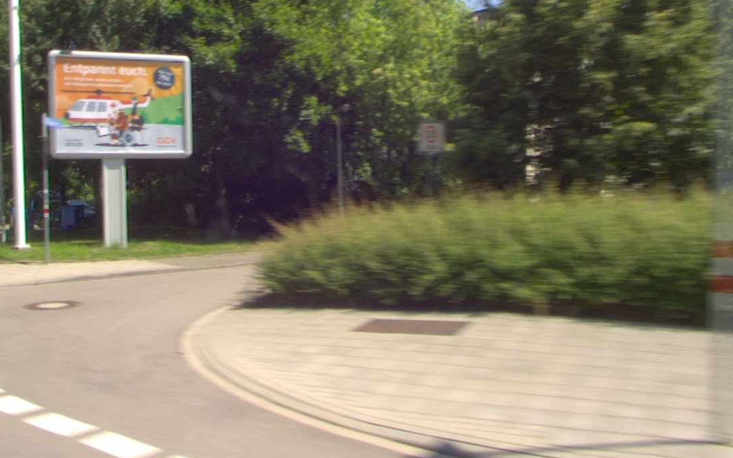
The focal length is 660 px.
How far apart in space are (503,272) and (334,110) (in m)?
18.1

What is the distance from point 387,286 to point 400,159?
19.8 meters

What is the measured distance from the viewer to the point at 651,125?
10.8 metres

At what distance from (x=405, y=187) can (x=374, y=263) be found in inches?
773

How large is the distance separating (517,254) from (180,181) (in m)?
16.6

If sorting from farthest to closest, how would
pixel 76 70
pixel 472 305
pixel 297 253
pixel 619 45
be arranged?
pixel 76 70 → pixel 619 45 → pixel 297 253 → pixel 472 305

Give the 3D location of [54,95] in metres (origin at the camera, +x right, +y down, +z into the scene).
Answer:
(-8.52, -3.50, 17.02)

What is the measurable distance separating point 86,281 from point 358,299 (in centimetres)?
663

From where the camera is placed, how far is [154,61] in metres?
18.2

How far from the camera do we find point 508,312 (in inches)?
312

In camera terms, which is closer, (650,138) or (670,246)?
(670,246)

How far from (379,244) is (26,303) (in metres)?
5.54

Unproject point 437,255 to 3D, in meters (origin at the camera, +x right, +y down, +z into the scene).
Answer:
(0.88, 0.33, 8.52)

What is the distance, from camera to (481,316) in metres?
7.82

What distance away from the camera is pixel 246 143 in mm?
21096

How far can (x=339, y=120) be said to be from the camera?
22251mm

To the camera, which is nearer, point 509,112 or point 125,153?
point 509,112

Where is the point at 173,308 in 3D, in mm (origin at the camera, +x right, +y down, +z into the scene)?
(-2875, 1150, 9596)

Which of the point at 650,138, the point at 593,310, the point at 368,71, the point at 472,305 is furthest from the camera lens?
the point at 368,71

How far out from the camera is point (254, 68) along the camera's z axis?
1998 cm

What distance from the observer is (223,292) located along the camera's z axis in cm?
1128

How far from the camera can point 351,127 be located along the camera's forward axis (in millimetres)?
26258

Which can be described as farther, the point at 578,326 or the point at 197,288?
the point at 197,288
